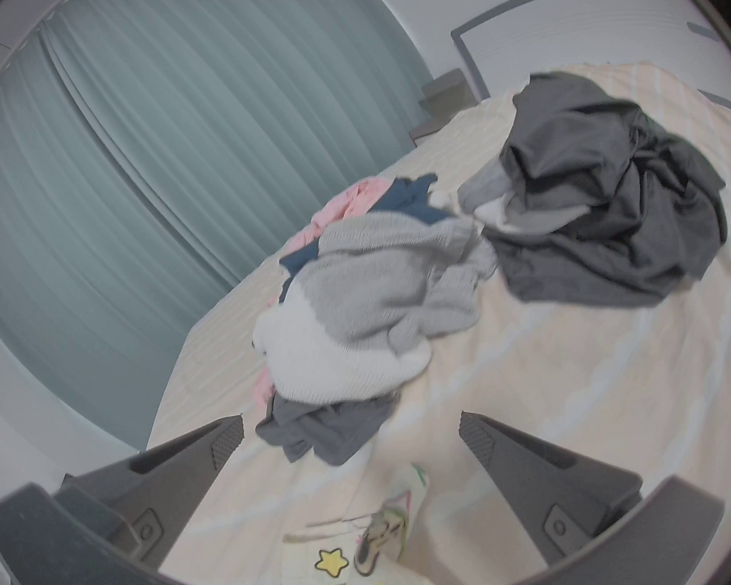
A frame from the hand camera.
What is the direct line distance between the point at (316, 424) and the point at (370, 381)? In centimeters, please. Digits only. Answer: 6.7
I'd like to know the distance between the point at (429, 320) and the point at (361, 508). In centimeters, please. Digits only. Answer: 15.7
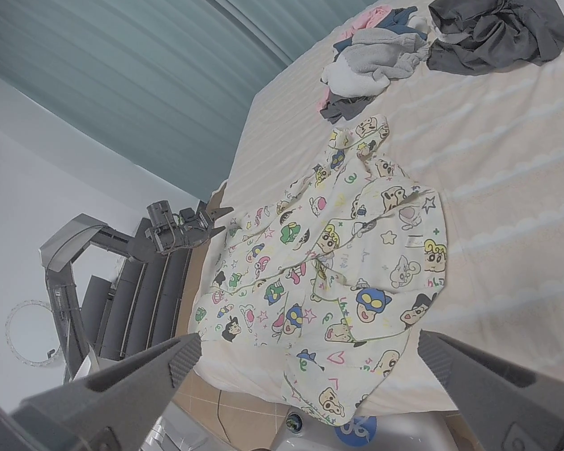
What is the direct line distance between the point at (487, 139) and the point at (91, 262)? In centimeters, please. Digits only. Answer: 227.5
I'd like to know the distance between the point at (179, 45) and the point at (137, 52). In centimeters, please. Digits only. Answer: 31.8
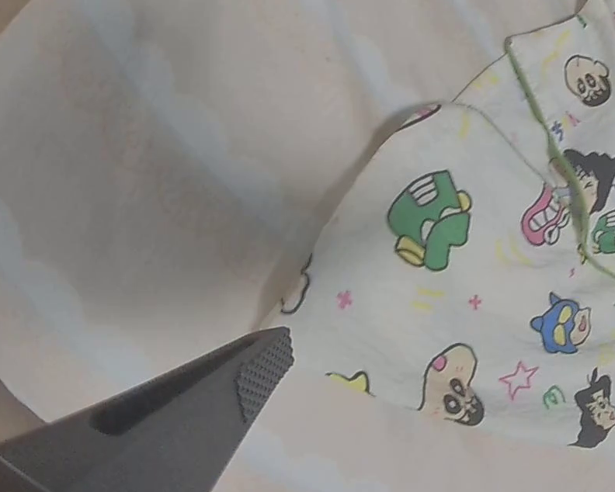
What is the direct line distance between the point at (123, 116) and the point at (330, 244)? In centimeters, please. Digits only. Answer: 9.1
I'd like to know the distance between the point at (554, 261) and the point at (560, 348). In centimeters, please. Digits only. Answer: 5.6
